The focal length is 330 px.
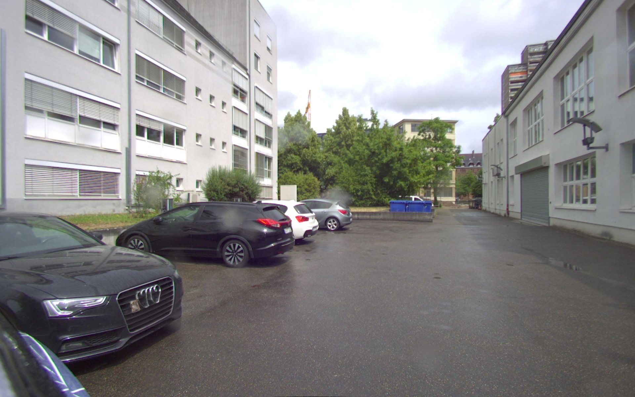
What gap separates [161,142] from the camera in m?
19.1

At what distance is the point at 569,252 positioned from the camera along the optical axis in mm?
8738

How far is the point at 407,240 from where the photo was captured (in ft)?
39.9

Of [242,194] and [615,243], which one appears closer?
[615,243]

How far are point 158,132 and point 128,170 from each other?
6.59m

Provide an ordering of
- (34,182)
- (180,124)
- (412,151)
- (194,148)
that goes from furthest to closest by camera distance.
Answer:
(412,151)
(194,148)
(180,124)
(34,182)

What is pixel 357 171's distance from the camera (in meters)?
29.4

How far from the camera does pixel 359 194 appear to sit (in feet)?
92.2

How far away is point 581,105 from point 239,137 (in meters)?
22.7

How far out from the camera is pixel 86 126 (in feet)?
47.4

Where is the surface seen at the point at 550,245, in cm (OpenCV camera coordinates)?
(723, 142, 1004)

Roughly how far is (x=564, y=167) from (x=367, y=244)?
495 inches

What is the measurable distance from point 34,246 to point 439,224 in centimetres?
1780

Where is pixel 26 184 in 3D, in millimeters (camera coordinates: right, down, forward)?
(-10477, -470, 12078)

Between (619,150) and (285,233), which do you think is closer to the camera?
(285,233)

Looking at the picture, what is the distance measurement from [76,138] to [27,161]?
236cm

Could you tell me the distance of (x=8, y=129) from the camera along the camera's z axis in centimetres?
1145

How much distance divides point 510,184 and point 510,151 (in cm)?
262

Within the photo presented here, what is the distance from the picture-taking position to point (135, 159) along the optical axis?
1696 cm

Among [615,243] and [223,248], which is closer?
[223,248]

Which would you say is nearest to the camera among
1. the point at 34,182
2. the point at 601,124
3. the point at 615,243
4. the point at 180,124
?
the point at 615,243

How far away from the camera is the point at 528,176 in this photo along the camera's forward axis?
22006 mm

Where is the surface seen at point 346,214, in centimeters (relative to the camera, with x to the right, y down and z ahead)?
(159, 76, 1541)
